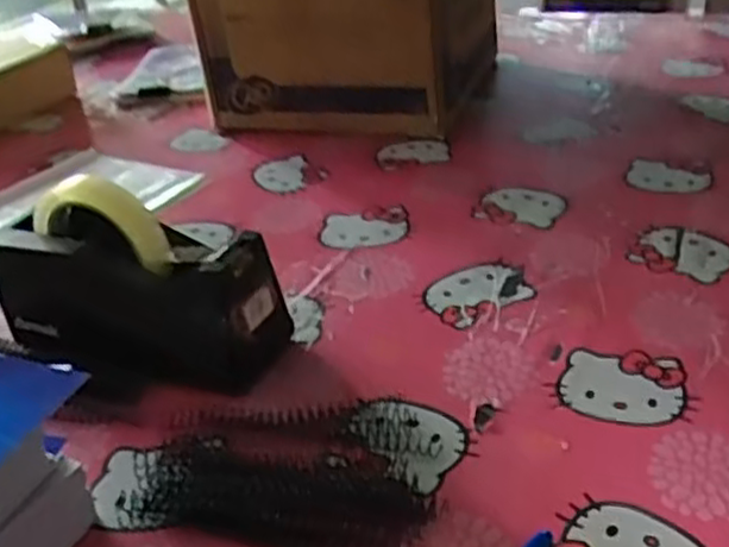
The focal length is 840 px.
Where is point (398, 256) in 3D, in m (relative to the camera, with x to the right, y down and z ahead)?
(0.029, -0.015, 0.707)

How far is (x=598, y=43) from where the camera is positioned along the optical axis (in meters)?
1.177

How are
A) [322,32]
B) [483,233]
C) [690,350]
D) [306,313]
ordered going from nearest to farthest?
[690,350]
[306,313]
[483,233]
[322,32]

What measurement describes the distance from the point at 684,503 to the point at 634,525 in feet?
0.110

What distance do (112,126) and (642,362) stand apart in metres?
0.744

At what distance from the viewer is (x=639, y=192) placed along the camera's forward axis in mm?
752

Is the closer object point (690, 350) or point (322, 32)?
point (690, 350)

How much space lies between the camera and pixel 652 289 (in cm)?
62.1

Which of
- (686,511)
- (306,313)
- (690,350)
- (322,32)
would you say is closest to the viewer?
(686,511)

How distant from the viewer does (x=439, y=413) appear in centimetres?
52.6

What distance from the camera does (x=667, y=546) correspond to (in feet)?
1.391

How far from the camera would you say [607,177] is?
0.788 m

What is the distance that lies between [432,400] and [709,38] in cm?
84.0

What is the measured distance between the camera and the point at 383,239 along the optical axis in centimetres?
73.0

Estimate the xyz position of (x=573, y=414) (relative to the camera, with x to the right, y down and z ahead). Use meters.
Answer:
(0.130, 0.087, 0.513)

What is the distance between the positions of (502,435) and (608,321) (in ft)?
0.471

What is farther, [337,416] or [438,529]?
[337,416]

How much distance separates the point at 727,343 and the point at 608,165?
29.7 cm

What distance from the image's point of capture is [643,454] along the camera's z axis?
1.572 feet

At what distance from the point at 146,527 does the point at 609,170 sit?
549mm

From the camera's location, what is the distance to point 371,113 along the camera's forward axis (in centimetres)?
88.0

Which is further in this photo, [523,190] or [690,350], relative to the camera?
[523,190]

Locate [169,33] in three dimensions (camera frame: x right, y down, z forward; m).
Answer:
(-0.339, -0.417, 1.467)
